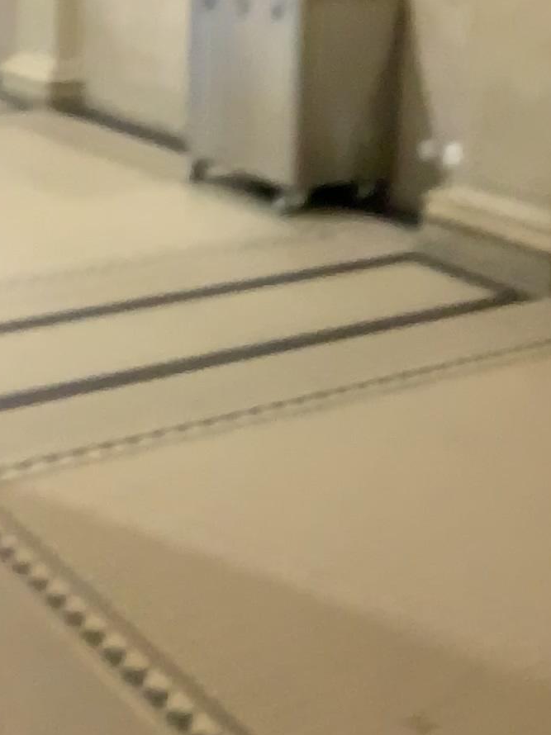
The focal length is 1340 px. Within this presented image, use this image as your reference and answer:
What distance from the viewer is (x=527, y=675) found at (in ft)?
8.65

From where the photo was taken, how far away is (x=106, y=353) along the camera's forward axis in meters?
4.19

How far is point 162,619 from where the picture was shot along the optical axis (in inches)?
109

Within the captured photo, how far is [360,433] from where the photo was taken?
12.1 feet

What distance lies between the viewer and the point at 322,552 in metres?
3.05

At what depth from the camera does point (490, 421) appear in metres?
3.80

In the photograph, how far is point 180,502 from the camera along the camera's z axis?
325 centimetres
